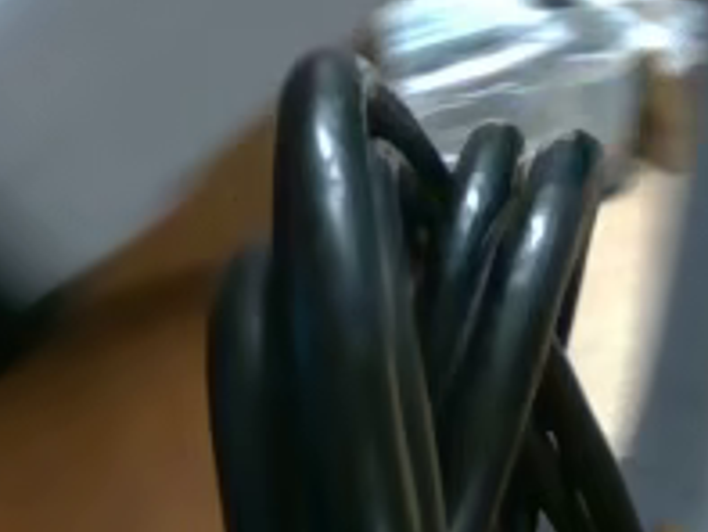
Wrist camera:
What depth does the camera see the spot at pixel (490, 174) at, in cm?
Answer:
9.8
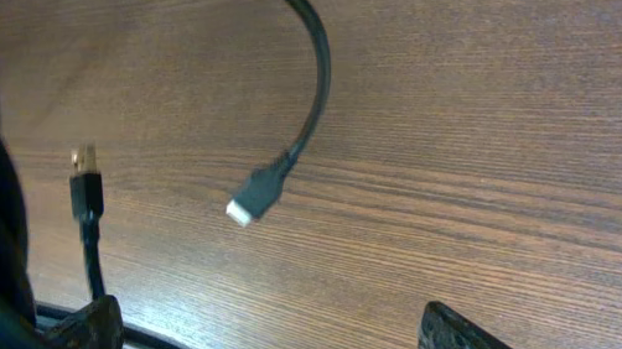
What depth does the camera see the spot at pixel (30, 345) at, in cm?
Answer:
6.0
